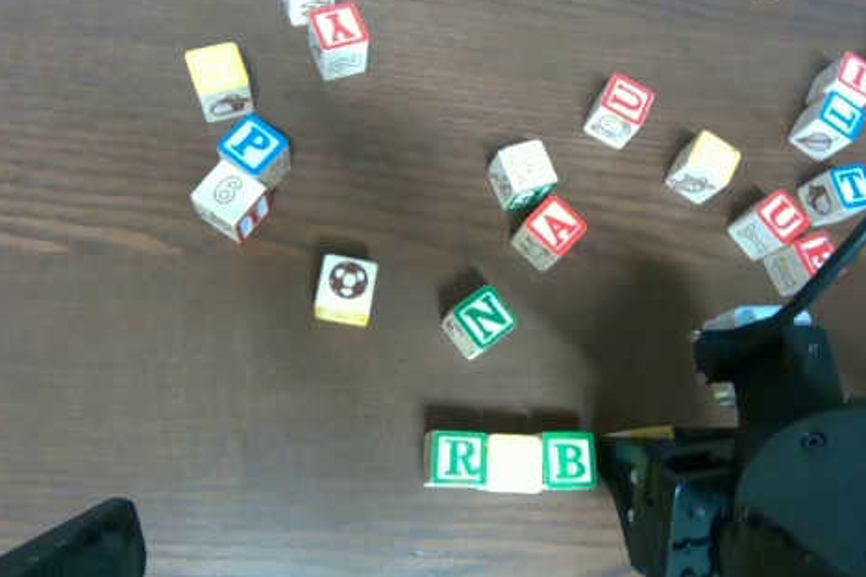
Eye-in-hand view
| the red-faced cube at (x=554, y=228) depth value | 14.1 in |
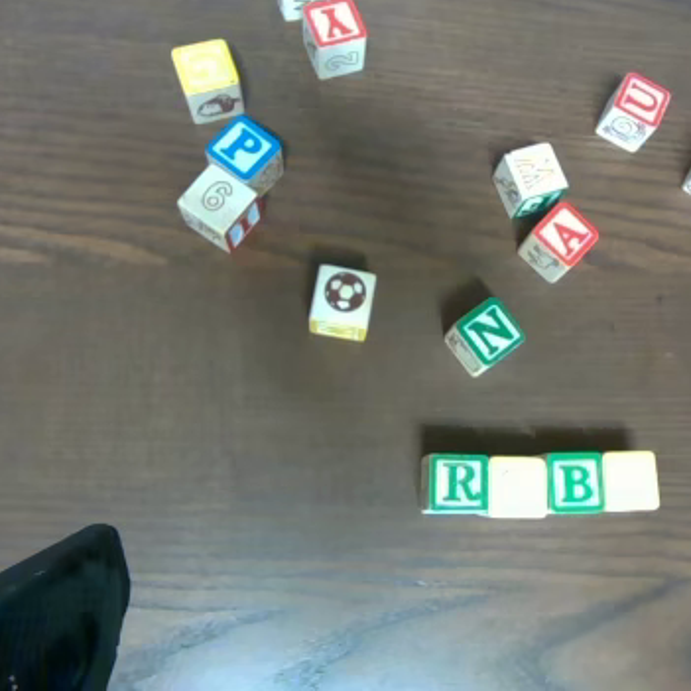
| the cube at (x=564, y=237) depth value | 14.1 in |
